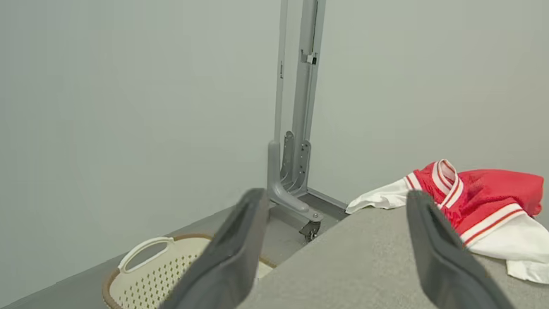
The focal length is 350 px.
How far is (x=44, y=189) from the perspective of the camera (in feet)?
2.11

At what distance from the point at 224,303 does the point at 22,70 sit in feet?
2.09

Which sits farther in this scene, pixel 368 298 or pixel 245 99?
pixel 245 99

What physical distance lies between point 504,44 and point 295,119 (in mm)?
592

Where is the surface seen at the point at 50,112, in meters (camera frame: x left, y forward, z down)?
(0.361, 0.619, -0.067)

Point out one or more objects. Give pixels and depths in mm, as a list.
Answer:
- garment (481, 204): 404 mm

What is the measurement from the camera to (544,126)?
2.134 feet

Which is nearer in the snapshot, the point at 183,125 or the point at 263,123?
the point at 183,125

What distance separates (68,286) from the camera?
723 mm

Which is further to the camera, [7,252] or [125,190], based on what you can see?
[125,190]

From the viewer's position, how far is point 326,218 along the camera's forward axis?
1.08 meters

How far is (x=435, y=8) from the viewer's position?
76.1 cm

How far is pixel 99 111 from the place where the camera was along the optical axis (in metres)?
0.67

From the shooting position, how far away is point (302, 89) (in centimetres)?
104.5

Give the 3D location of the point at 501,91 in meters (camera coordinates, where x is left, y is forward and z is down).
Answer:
(-0.490, 0.697, -0.140)

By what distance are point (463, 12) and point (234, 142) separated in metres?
0.62

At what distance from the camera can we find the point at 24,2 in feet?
1.81

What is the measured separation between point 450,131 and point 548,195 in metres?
0.25
